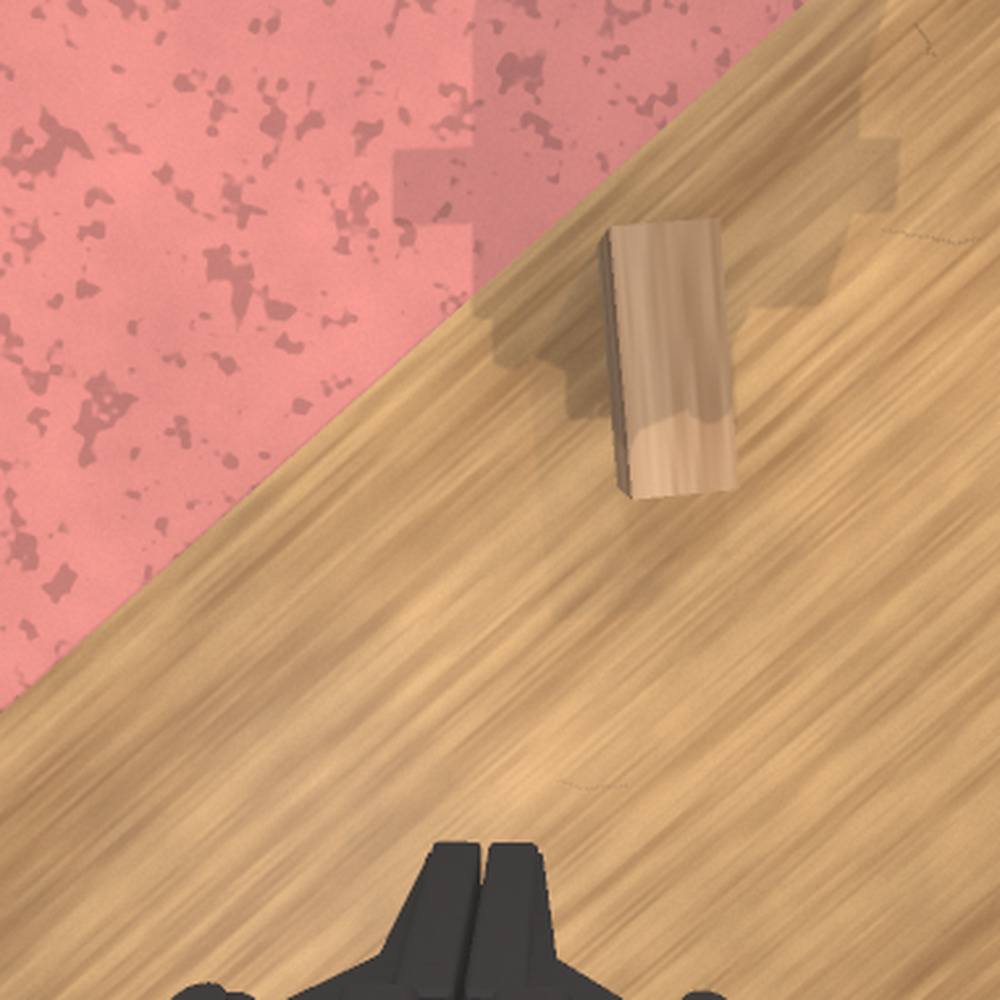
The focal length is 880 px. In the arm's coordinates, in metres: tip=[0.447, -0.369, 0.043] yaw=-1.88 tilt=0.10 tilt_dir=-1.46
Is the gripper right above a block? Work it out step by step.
Block: at (667, 358)
Going straight down, the gripper lands at: (492, 638)
Error right in the image ≈ 0.038 m
Error up in the image ≈ 0.067 m
Image right, in the arm's axes = (cos(yaw), sin(yaw)) = (cos(-1.88), sin(-1.88)) = (-0.304, -0.953)
Image up, in the arm's axes = (-sin(yaw), cos(yaw)) = (0.953, -0.304)
Move = error right × image right + error up × image up = 0.038 × (-0.304, -0.953) + 0.067 × (0.953, -0.304) = (0.052, -0.057) m
Goal = tip + move = (0.447, -0.369) + (0.052, -0.057) = (0.499, -0.426) m
Length of the move = √(0.052² + (-0.057)²) = 0.077 m
Lined up (within 0.02 m)? 0.077 ≥ 0.02, so no
